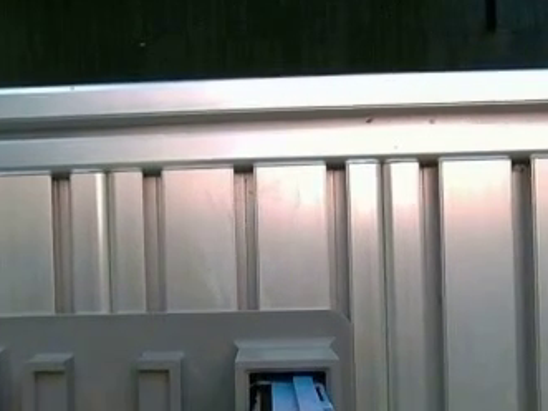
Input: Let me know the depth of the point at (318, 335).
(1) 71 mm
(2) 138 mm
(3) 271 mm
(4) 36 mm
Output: (3) 271 mm
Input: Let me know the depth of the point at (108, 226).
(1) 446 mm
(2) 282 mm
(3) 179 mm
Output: (2) 282 mm
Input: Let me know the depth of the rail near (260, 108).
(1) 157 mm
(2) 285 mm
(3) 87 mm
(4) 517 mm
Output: (2) 285 mm
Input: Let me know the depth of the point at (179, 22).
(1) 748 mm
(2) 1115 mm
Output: (2) 1115 mm
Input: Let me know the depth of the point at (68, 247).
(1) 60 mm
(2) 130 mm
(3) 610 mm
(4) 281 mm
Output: (4) 281 mm
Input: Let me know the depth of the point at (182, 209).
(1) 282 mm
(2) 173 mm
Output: (1) 282 mm
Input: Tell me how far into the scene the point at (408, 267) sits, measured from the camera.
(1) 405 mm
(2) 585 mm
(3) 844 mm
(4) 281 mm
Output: (4) 281 mm
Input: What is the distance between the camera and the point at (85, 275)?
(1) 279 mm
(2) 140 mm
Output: (1) 279 mm
